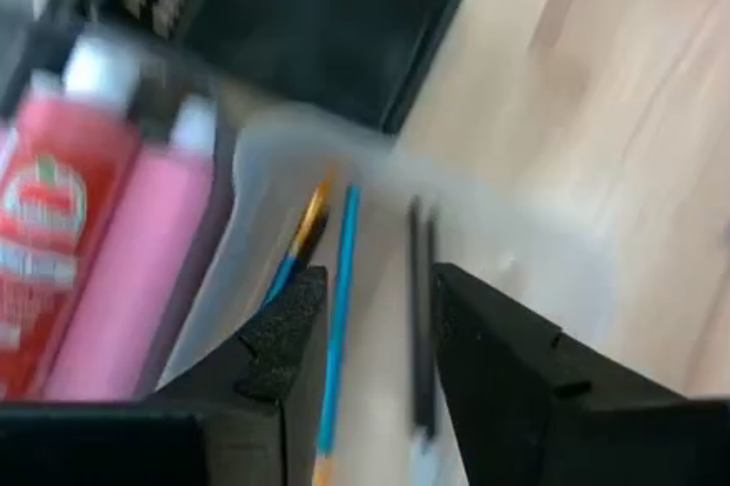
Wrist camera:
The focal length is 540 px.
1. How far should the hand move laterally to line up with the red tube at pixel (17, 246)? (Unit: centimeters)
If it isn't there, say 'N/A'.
Left by 12.9 centimeters
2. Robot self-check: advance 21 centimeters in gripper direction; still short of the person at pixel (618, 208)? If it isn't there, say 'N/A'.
N/A
